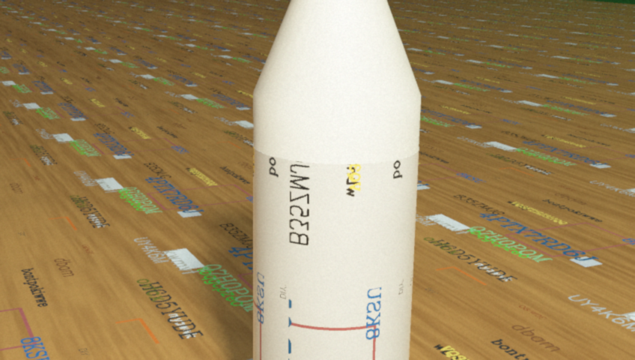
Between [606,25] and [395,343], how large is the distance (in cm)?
192.5

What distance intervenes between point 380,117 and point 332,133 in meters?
0.01

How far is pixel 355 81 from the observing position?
0.842 feet

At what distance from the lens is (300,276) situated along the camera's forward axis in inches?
10.64

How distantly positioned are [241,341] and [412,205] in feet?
0.42

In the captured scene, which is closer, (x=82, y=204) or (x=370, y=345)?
(x=370, y=345)

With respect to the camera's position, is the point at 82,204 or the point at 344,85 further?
the point at 82,204

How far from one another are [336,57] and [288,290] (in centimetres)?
7.3

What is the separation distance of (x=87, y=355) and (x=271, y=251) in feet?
0.41

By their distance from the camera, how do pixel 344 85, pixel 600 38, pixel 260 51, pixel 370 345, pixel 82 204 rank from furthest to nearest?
pixel 600 38 → pixel 260 51 → pixel 82 204 → pixel 370 345 → pixel 344 85

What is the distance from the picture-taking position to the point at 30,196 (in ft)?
1.90

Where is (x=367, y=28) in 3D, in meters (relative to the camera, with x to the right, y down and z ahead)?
(0.015, -0.044, 0.260)

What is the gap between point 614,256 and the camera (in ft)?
1.59

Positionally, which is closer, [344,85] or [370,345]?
[344,85]

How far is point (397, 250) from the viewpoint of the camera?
275 mm

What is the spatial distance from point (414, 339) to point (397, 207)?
0.404 feet

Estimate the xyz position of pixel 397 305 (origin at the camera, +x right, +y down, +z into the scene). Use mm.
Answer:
(25, 39, 280)

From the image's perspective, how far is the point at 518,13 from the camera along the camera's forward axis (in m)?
2.37

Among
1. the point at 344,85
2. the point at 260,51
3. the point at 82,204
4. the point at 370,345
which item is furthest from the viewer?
the point at 260,51

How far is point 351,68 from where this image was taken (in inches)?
10.11

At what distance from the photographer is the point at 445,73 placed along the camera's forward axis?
1192 millimetres

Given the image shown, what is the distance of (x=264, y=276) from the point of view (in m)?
0.28

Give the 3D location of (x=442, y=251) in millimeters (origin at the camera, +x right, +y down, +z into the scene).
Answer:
(68, 39, 488)
